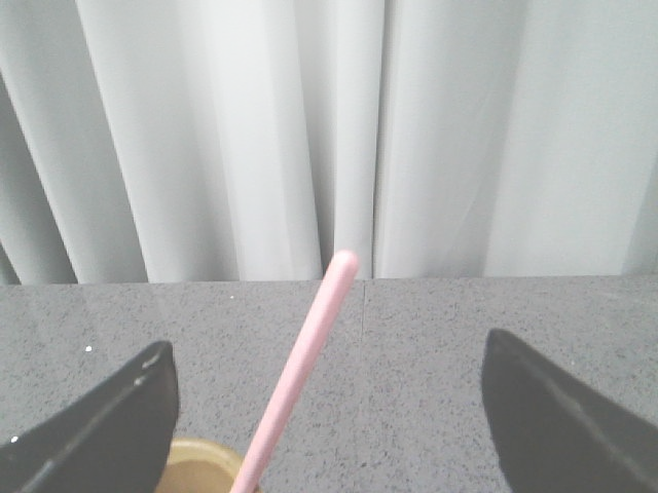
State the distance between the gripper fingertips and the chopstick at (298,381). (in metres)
0.052m

